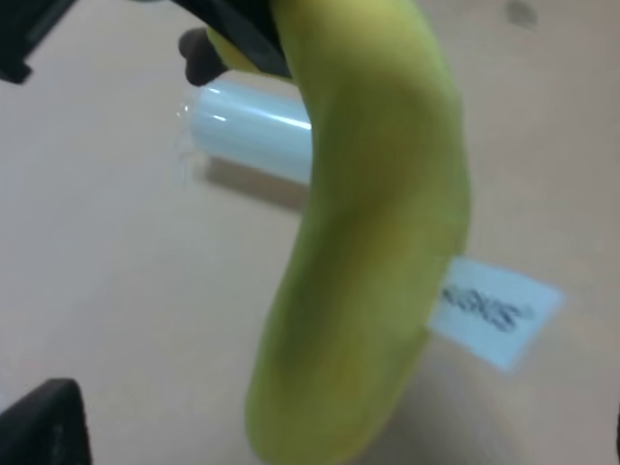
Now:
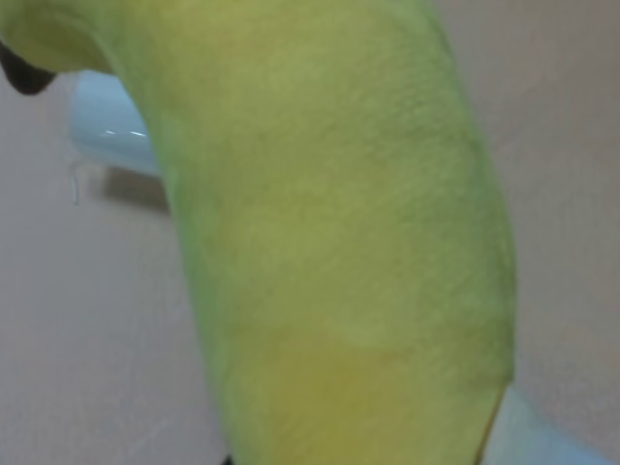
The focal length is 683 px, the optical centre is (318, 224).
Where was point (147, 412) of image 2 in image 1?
[230, 348]
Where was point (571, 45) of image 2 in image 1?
[566, 110]
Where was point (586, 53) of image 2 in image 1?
[578, 117]
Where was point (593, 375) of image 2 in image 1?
[566, 345]
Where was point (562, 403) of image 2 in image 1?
[542, 363]
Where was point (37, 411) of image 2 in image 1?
[145, 341]
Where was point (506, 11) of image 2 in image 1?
[520, 82]
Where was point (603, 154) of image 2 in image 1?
[585, 190]
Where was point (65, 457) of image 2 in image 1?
[165, 375]
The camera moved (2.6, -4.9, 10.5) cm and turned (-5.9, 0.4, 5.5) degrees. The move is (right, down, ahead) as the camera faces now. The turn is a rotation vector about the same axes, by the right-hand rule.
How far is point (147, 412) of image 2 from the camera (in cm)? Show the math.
Same point in image 1: (230, 348)
Lens distortion: small
Without the rotation = (230, 348) rotated by (5.9, -0.4, -5.5) degrees = (235, 285)
Shift in y = 285 − 412 = -127 px
Pixels from centre = 285 − 224 = 61 px
Depth = (focal length × move down − pixels from centre × move ahead) / shift = (683 × (-4.9) − 61 × 10.5) / (-127) = (-3346.7 − 640.5) / (-127) = -3987.2 / (-127) = 31.4 cm
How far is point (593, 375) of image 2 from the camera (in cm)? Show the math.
Same point in image 1: (566, 345)
Lens distortion: small
Without the rotation = (566, 345) rotated by (5.9, -0.4, -5.5) degrees = (565, 250)
Shift in y = 250 − 375 = -125 px
Pixels from centre = 250 − 224 = 26 px
Depth = (focal length × move down − pixels from centre × move ahead) / shift = (683 × (-4.9) − 26 × 10.5) / (-125) = (-3346.7 − 273) / (-125) = -3619.7 / (-125) = 29.0 cm
